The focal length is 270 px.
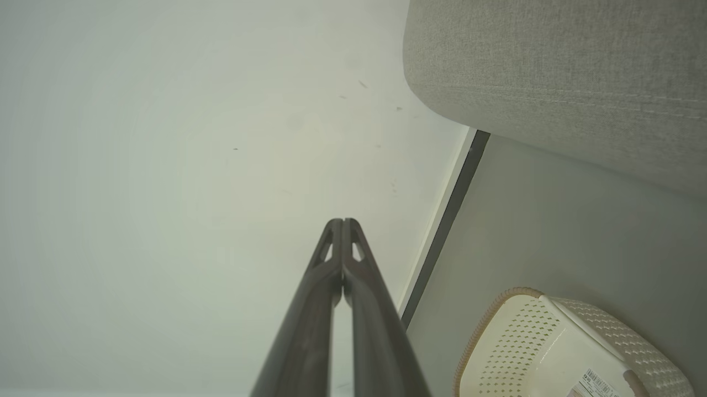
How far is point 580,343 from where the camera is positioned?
1.434ft

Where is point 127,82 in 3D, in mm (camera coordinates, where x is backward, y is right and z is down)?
(-497, -426, -261)

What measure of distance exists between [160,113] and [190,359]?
78.1cm

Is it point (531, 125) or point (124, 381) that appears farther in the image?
point (124, 381)

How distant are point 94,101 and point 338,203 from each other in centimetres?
53.5

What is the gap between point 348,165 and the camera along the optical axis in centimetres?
64.9

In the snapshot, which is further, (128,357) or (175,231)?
(128,357)

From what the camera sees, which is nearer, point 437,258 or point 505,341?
point 505,341

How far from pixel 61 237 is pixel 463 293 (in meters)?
1.012

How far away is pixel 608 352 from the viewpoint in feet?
0.944

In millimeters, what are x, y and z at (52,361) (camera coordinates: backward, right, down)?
(-778, -926, 444)

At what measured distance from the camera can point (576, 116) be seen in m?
0.179

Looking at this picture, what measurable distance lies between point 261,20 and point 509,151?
0.589m

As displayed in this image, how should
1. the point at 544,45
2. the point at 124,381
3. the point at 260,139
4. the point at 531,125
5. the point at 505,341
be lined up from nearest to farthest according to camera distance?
the point at 544,45 < the point at 531,125 < the point at 505,341 < the point at 260,139 < the point at 124,381

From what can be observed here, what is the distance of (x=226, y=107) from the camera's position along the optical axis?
0.549m

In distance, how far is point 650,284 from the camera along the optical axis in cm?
35.2

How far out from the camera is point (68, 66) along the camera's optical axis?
1.524 feet

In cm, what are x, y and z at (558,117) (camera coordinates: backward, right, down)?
(-19.5, 15.4, -7.6)

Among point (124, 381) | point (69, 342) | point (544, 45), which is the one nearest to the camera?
point (544, 45)

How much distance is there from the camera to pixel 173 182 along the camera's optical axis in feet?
1.980

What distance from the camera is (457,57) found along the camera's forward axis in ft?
0.894

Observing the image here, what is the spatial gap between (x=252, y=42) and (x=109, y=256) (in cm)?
61.8

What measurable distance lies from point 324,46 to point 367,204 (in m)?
0.363
